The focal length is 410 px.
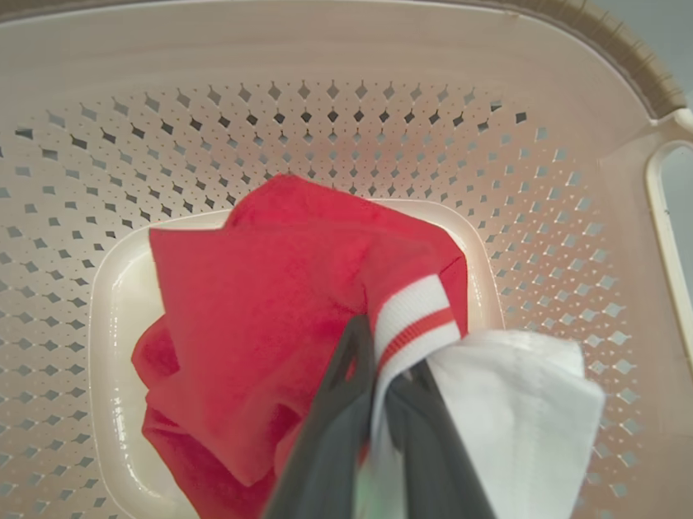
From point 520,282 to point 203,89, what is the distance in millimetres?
169

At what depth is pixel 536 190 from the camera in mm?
174

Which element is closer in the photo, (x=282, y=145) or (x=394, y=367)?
(x=394, y=367)

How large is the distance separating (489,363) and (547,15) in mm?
120

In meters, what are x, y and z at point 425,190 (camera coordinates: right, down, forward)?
(0.047, -0.040, 0.235)

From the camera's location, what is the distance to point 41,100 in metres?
0.153

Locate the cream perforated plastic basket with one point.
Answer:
[272,111]

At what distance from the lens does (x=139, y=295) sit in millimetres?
242

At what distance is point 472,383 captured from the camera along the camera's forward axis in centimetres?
8.0

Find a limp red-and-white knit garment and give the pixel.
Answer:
(255,302)

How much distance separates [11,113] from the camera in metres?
0.153

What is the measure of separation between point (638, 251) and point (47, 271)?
25.8 cm

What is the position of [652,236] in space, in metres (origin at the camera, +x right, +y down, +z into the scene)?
(0.104, -0.008, 0.126)

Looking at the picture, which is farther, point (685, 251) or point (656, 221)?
point (685, 251)

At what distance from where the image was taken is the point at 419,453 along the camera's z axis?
0.063m

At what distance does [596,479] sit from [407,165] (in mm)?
167

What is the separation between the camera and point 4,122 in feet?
0.506

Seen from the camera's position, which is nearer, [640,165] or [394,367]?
[394,367]

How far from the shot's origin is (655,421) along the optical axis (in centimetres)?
12.5
